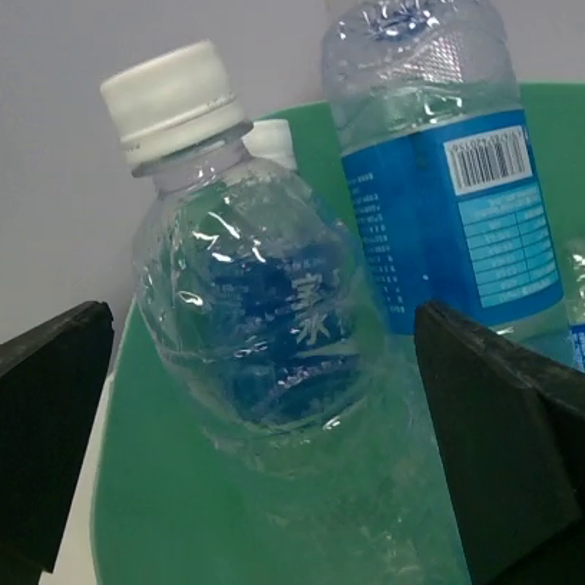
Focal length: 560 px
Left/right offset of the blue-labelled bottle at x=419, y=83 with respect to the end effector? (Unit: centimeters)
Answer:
The left-right offset of the blue-labelled bottle at x=419, y=83 with respect to the end effector is 4.9 cm to the right.
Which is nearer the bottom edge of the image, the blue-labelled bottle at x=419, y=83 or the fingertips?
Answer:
The fingertips are closer to the bottom edge than the blue-labelled bottle at x=419, y=83.
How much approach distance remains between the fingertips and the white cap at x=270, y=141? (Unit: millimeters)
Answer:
Ignoring sideways offset, the white cap at x=270, y=141 is ahead of the fingertips along the gripper's axis by 83 mm.
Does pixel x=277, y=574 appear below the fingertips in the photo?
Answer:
Yes.
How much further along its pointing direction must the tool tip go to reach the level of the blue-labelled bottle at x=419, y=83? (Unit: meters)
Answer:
Projected onto the approach axis, the distance from the fingertips to the blue-labelled bottle at x=419, y=83 comes to 0.068 m.
